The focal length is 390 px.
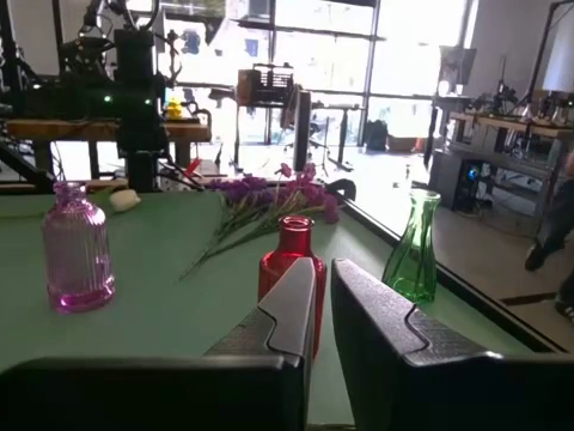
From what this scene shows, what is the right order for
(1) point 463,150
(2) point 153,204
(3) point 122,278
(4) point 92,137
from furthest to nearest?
(1) point 463,150 → (4) point 92,137 → (2) point 153,204 → (3) point 122,278

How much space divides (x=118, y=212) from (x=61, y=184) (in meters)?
0.300

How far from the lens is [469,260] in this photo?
8.749 feet

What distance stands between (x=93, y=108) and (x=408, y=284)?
1.702 ft

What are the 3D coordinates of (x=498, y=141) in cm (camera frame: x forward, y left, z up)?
(343.1, -190.5, 66.4)

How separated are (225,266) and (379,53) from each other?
450.6cm

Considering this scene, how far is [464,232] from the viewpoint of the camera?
3.152 meters

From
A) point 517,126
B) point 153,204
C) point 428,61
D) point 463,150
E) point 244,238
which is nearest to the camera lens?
point 244,238

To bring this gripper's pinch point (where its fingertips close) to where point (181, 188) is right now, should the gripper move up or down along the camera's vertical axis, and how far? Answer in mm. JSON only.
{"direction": "up", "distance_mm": 73}

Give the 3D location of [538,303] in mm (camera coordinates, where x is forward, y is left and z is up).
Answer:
(2194, -1455, -508)

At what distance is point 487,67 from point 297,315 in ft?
15.158

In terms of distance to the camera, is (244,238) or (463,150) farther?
(463,150)

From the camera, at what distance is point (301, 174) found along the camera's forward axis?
83.9cm

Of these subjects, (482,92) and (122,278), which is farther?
(482,92)

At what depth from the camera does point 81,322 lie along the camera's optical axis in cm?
38.2

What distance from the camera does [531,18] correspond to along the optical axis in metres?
3.571

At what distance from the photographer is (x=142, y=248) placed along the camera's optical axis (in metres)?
0.545

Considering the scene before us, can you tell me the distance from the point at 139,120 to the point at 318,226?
355mm

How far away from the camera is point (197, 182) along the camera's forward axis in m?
0.803

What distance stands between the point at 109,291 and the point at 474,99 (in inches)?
169.98

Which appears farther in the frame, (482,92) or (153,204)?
(482,92)

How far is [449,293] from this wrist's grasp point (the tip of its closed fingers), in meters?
0.416

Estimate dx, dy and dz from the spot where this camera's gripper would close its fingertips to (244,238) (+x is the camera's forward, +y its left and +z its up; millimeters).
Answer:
(478, 76, -17)

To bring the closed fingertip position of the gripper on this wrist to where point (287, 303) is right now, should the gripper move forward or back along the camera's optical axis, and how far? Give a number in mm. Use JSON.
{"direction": "back", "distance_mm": 33}

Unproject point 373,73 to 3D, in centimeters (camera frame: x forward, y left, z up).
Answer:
(449.7, -101.9, 166.3)

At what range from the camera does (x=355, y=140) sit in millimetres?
4732

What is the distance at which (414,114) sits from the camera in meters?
4.612
